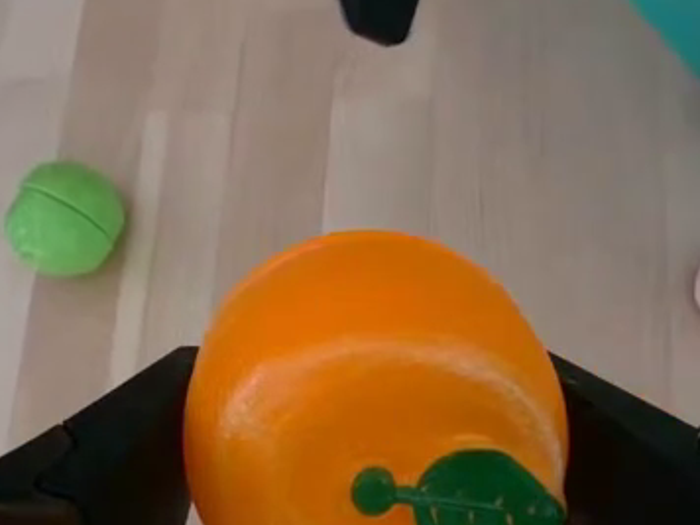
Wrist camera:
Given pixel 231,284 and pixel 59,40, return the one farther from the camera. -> Pixel 59,40
